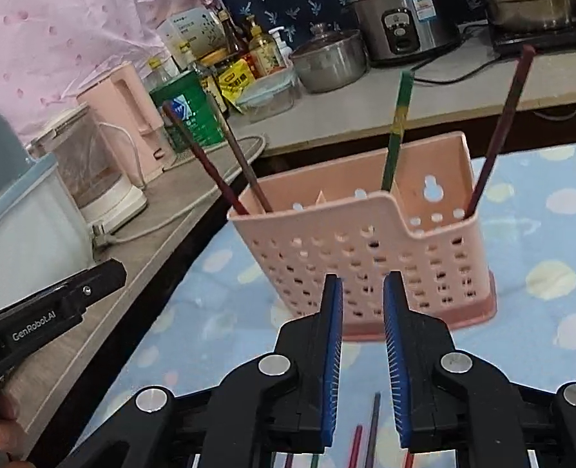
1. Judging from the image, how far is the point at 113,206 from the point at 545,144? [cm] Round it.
80 centimetres.
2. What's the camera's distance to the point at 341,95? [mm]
853 millimetres.
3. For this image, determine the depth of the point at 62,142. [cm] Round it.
63 centimetres.
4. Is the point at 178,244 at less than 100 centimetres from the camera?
Yes.
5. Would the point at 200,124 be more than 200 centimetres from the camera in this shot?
No.
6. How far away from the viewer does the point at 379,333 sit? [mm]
338 millimetres.
